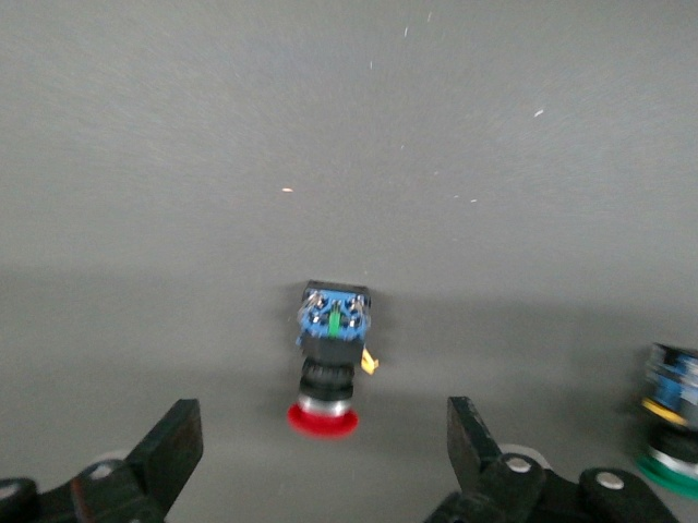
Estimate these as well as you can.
Locate a green-capped switch and estimate the distance from the camera (cm). Not visible? Then just say "null".
(671,418), 23 cm

Is there a grey table in view?
yes

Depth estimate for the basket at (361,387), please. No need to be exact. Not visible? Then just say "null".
null

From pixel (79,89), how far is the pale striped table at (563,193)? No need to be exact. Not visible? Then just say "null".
null

